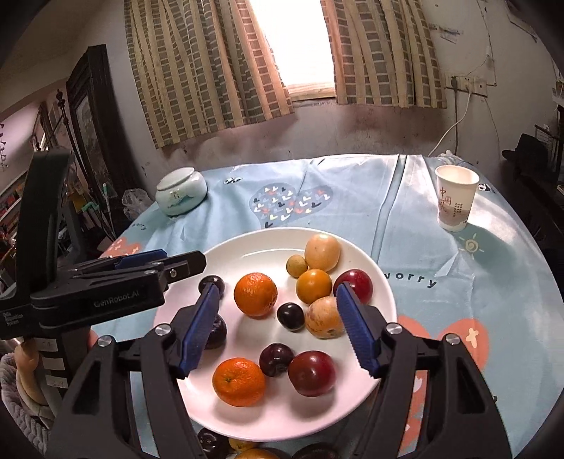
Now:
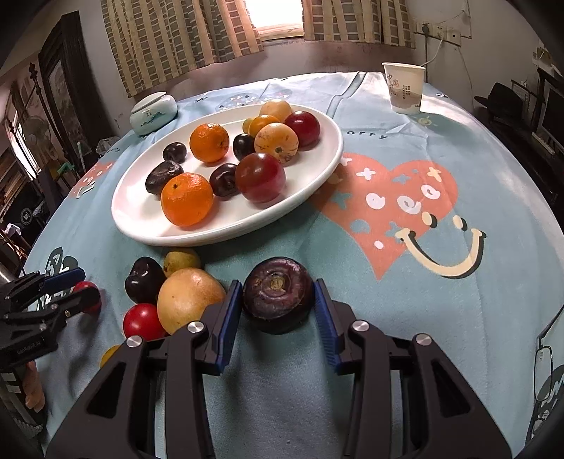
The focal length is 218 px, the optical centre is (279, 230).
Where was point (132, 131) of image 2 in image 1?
[158, 206]
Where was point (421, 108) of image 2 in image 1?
[468, 220]
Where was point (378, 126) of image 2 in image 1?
[428, 265]
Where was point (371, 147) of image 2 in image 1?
[419, 303]
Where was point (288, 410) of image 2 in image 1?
out of view
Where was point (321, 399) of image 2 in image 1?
out of view
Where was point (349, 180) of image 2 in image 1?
hidden
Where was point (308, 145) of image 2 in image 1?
hidden
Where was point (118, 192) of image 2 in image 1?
hidden
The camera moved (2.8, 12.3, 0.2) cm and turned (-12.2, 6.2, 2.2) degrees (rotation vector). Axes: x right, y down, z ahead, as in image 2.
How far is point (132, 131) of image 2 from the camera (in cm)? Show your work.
In image 1: (158, 206)
Lens distortion: too large to triangulate
Estimated depth: about 50.9 cm
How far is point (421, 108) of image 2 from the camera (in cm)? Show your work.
In image 1: (468, 220)
Lens distortion: too large to triangulate
Estimated depth: about 26.6 cm
